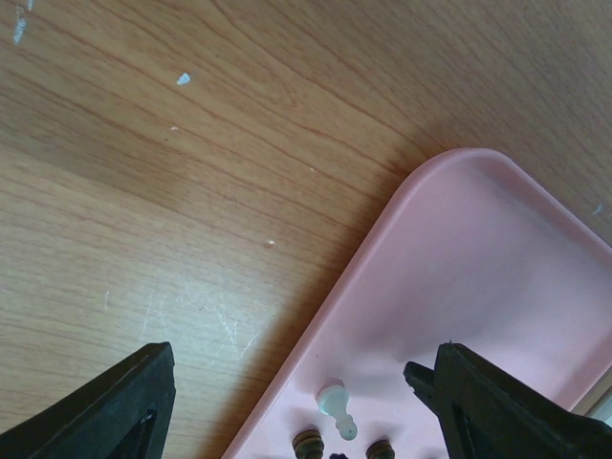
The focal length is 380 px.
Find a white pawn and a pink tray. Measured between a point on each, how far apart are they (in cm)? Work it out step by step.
White pawn: at (332, 399), depth ~ 17.6 cm
Pink tray: at (472, 258), depth ~ 17.6 cm
Gap across the image ~ 9.4 cm
Depth gap = 17.6 - 17.6 = 0.0 cm
Total distance = sqrt(gap across the image**2 + depth gap**2) = sqrt(9.4**2 + 0.0**2) = 9.4 cm
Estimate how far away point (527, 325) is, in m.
0.214
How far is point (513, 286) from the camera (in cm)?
19.5
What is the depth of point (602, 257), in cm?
19.9
